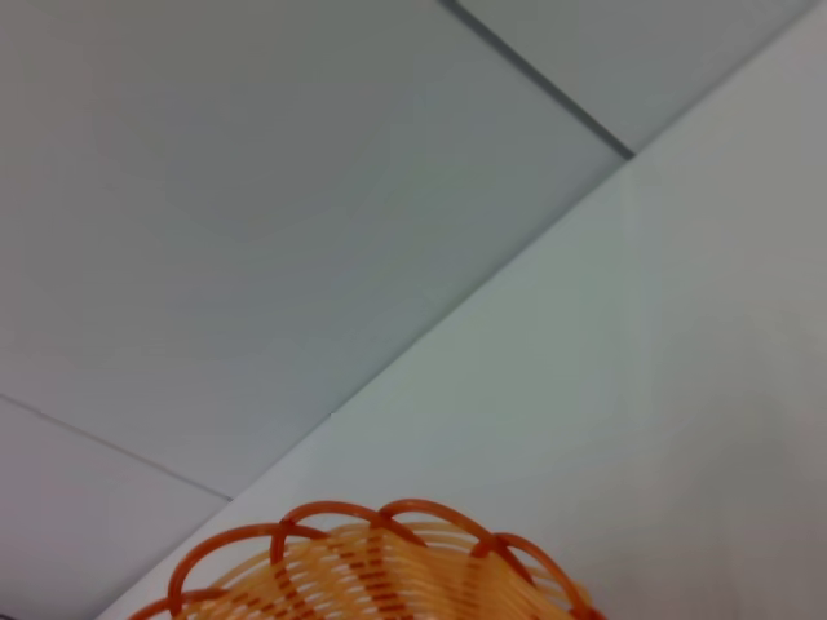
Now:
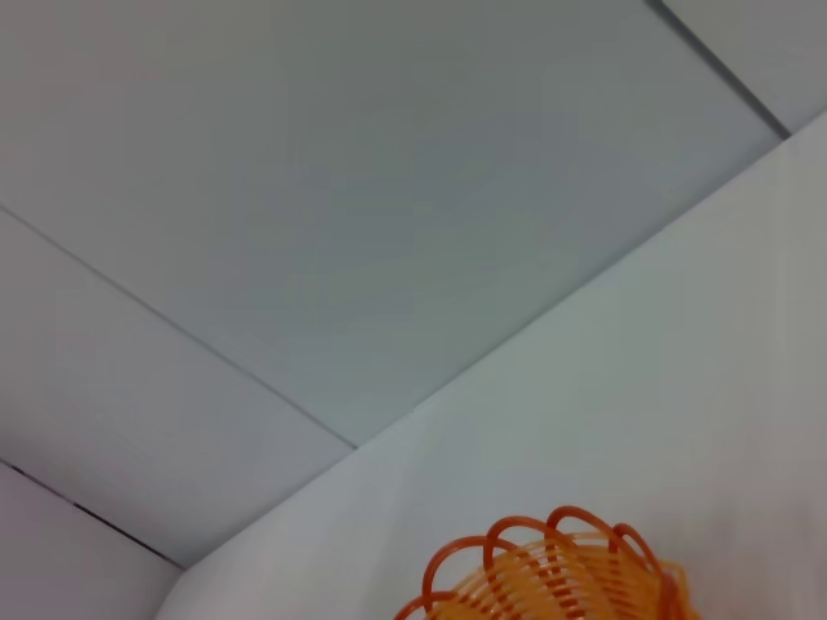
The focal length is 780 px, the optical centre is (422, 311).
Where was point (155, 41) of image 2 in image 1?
out of view
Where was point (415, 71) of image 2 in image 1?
[236, 114]
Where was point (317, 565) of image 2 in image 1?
out of view
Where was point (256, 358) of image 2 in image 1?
[106, 423]
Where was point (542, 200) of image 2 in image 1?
[393, 237]
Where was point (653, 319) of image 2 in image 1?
[518, 359]
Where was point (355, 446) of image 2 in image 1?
[232, 497]
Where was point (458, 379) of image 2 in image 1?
[331, 420]
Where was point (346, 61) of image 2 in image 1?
[156, 107]
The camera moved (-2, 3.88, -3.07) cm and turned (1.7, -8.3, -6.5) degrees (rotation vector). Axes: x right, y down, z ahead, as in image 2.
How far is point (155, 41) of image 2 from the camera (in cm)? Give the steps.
Match in image 1: out of view, so can't triangulate
Estimated depth ≈ 45.2 cm
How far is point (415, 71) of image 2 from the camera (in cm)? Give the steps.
Match in image 1: (236, 114)
Lens distortion: small
With the camera's turn undone = (236, 114) rotated by (-1.7, 8.3, 6.5) degrees = (374, 129)
Shift in y = 129 − 71 = 58 px
Pixels from centre = 129 − 311 = -182 px
Depth = (focal length × move down − pixels from centre × move ahead) / shift = (780 × 3.88 − (-182) × (-3.07)) / 58 = (3026.4 − 558.74) / 58 = 2467.66 / 58 = 42.5 cm
